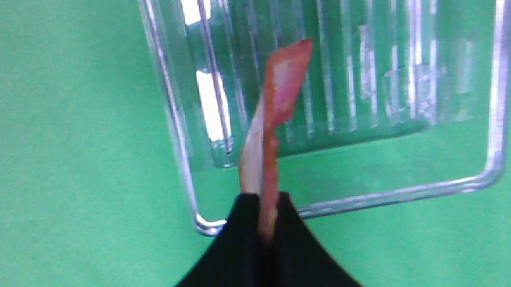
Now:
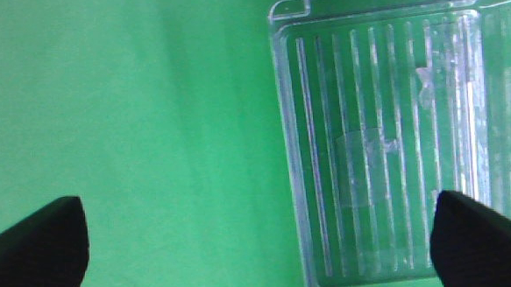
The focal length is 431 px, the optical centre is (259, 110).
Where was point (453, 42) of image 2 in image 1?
out of view
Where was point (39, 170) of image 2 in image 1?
out of view
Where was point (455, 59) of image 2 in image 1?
out of view
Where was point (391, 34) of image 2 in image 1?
out of view
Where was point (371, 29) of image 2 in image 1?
out of view
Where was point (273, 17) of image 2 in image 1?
out of view
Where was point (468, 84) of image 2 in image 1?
out of view
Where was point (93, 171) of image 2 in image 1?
out of view
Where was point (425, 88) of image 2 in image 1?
out of view
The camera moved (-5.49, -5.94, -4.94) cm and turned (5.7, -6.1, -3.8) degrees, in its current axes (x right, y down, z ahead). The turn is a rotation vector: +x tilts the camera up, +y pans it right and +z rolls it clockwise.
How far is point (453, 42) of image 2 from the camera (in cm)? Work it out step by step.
In image 1: out of view, so can't triangulate
Estimated depth ~ 26.6 cm
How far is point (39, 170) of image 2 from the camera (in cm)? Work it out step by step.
In image 1: out of view, so can't triangulate
Estimated depth ~ 28.1 cm
